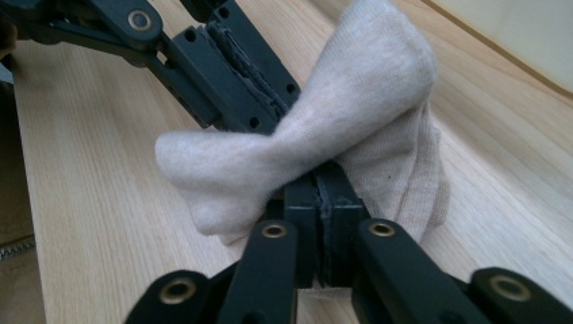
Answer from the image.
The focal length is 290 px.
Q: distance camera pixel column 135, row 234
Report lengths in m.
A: 0.132 m
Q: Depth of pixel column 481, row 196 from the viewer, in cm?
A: 10.9 cm
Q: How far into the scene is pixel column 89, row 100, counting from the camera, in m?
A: 0.177 m
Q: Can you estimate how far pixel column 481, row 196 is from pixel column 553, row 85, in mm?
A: 57 mm
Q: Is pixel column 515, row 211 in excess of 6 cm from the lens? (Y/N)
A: Y
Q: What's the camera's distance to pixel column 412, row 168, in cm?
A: 8.2 cm
